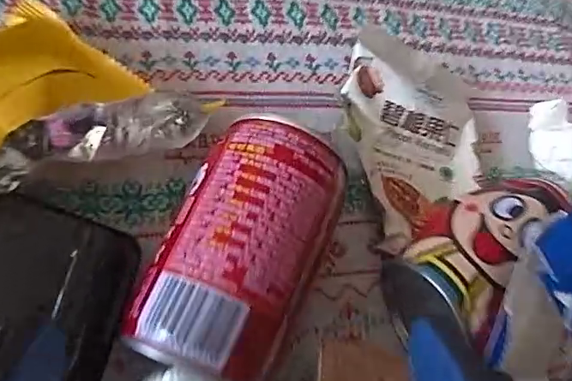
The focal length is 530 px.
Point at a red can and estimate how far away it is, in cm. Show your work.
Pixel: (241, 244)
Edge pixels: (175, 218), (310, 284)
Size in pixels = sqrt((310 - 175)^2 + (284 - 218)^2) = 150 px
Actual size: about 4.3 cm
Distance from the camera = focal length * actual size / size in pixels = 530 * 4.3 / 150 = 15.2 cm
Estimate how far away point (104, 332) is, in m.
0.143
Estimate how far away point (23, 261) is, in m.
0.139
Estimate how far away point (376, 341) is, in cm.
18.9
